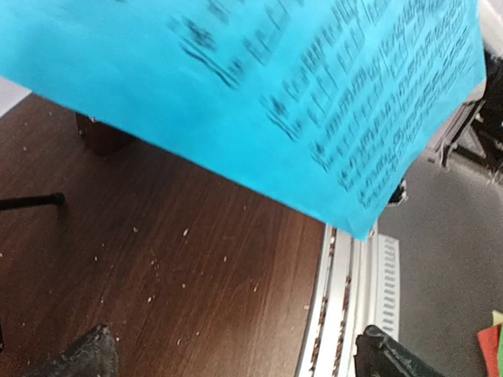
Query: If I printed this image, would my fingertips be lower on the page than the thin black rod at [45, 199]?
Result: yes
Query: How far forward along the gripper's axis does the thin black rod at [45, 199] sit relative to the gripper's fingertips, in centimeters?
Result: 23.8
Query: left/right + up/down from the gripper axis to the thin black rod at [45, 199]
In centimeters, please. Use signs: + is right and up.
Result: -25.4, -5.7
